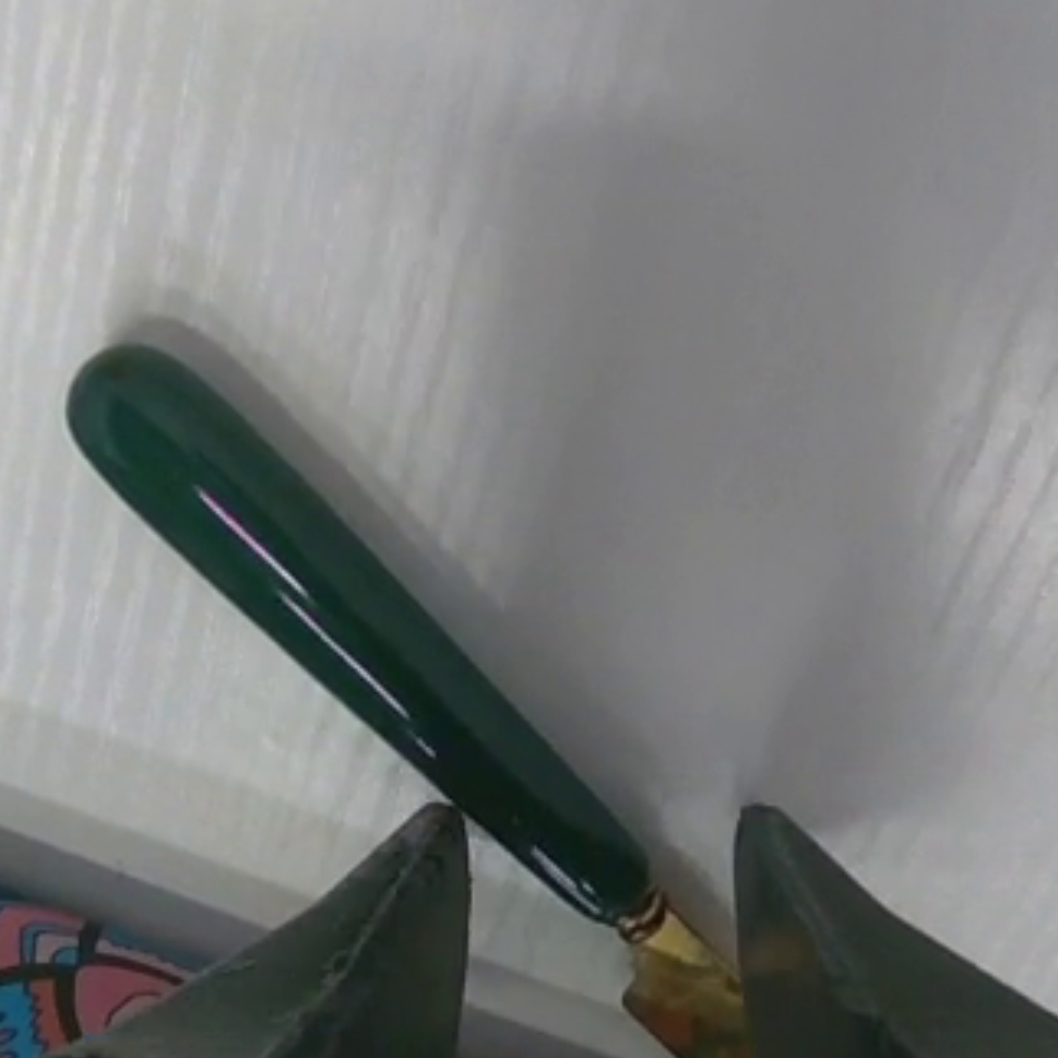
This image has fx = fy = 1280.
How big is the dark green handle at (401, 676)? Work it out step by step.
Real size ≈ 8.4 cm
Edge pixels: (88, 363), (642, 917)
Apparent size = sqrt((642 - 88)^2 + (917 - 363)^2) = 783 px
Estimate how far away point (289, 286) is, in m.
0.125
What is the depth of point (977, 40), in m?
0.110
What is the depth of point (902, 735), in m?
0.140
